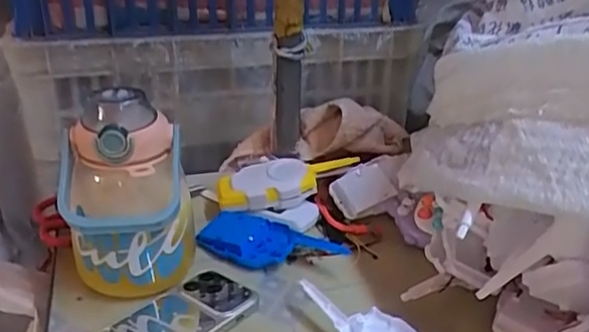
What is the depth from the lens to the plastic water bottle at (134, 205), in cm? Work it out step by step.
Edges: (106, 87), (140, 296)
Real span across the line of sight ≈ 18.8 cm
Span in pixels = √((140 − 106)² + (296 − 87)²) = 212 px
Focal length ≈ 590 px
Distance = focal length × real span / span in pixels = 590 × 18.8 / 212 = 52.3 cm
